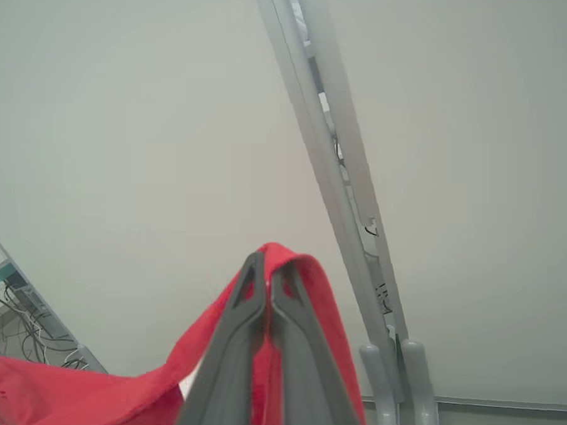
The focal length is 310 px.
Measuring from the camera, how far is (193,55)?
453mm

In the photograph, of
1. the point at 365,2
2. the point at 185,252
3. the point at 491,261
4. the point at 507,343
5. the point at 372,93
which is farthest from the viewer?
the point at 185,252

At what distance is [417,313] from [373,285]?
91 millimetres

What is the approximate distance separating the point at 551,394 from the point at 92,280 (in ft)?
3.404

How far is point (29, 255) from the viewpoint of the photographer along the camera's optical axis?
0.784 metres

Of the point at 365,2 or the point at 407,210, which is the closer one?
the point at 365,2

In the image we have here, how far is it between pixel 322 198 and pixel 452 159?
17.9cm

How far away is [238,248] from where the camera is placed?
0.584 m

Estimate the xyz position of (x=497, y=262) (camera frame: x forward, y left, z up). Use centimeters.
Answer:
(44.8, -30.3, -7.2)

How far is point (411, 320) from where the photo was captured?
542mm

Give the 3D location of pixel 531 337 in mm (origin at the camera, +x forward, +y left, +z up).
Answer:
(479, -384, -193)

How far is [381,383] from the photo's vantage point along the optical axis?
0.596 m

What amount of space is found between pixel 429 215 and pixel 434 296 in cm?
14.7

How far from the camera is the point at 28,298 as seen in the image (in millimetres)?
1354

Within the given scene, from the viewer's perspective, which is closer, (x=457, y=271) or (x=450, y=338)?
(x=457, y=271)

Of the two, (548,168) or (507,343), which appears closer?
(548,168)

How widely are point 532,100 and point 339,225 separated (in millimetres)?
275

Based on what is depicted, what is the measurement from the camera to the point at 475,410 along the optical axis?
0.563 meters

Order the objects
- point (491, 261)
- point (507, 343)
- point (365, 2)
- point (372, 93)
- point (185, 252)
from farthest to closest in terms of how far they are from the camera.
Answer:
point (185, 252) > point (507, 343) > point (491, 261) > point (372, 93) > point (365, 2)

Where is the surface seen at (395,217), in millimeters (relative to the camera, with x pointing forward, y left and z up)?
(471, -164, -8)

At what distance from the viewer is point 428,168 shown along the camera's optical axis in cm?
42.6

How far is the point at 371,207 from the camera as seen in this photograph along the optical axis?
18.73 inches

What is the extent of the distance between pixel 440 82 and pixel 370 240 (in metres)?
0.235
